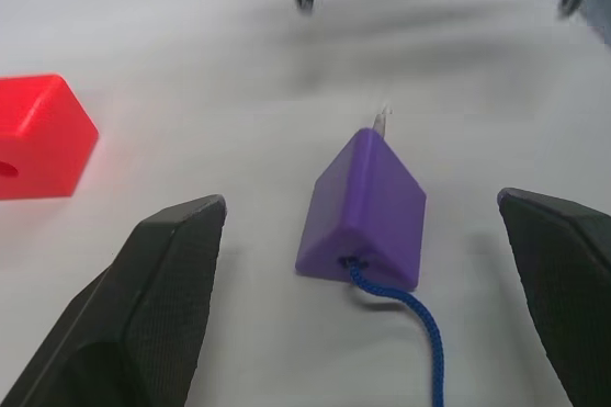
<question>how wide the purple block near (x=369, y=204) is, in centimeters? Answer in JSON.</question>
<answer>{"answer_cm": 2.9}</answer>
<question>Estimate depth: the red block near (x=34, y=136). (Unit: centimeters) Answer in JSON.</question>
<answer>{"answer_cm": 12.4}</answer>
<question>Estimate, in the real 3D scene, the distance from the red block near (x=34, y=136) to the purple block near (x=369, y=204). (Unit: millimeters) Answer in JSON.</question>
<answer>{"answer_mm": 99}</answer>
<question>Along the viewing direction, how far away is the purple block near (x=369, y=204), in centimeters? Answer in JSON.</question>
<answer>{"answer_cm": 9.4}</answer>
